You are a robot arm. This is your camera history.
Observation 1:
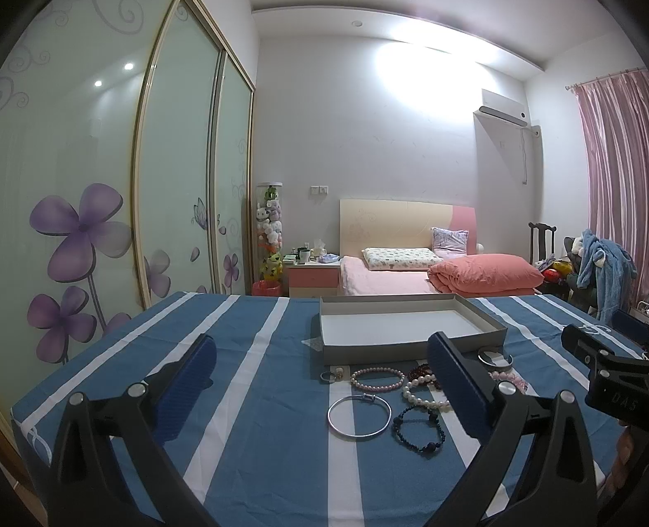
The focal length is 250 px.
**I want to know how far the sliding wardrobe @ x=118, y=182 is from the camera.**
2.2 ft

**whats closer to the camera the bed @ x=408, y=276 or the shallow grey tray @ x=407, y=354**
The shallow grey tray

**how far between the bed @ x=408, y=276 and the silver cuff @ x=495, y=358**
5.2 ft

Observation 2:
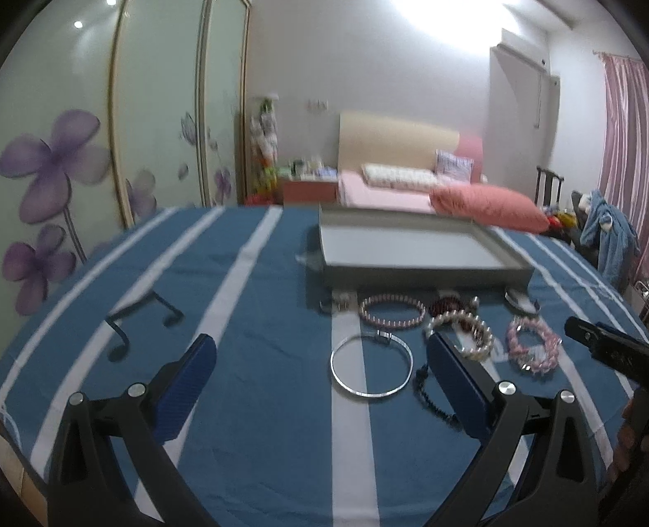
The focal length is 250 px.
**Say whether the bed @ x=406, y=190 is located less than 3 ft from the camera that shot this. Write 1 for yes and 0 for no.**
0

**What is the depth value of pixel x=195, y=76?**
3.5 ft

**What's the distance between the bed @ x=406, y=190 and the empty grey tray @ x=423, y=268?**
5.8 ft

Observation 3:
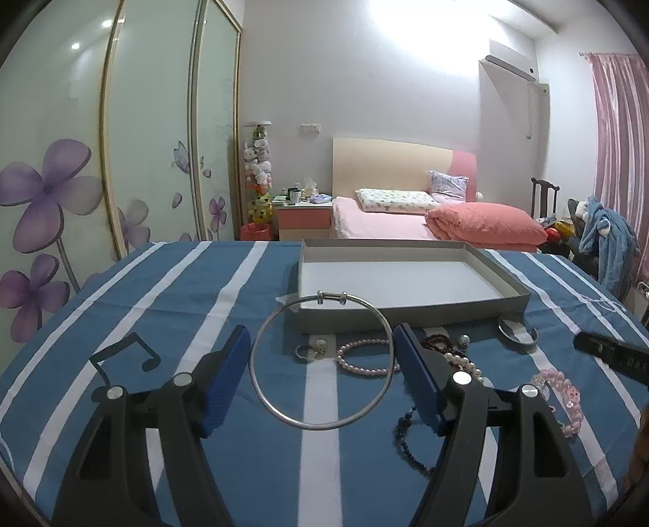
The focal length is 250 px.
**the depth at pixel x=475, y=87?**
6.0 ft

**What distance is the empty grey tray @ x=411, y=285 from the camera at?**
1.2 ft

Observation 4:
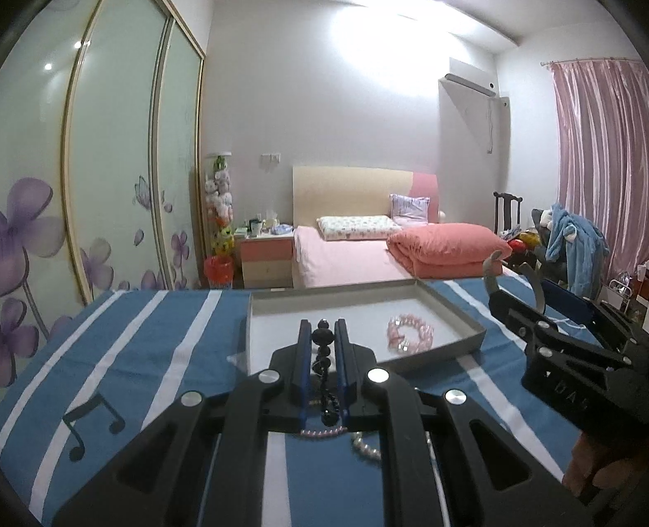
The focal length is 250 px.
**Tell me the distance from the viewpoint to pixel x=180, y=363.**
0.9 ft

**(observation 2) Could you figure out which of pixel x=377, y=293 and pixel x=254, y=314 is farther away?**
Pixel x=377, y=293

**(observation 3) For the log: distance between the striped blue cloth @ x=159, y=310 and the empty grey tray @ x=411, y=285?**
1.2 ft

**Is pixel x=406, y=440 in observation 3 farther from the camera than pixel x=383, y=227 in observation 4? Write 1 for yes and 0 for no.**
0

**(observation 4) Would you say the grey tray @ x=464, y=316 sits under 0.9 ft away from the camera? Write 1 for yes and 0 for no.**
0

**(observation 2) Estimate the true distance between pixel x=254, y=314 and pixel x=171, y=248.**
0.7 ft

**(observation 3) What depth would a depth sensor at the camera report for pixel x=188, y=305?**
1.0 ft

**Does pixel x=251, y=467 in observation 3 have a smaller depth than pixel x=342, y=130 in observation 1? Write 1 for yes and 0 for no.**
1

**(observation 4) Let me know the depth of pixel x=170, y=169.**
4.8 ft

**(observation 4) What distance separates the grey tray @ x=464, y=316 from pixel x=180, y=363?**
1.4 ft

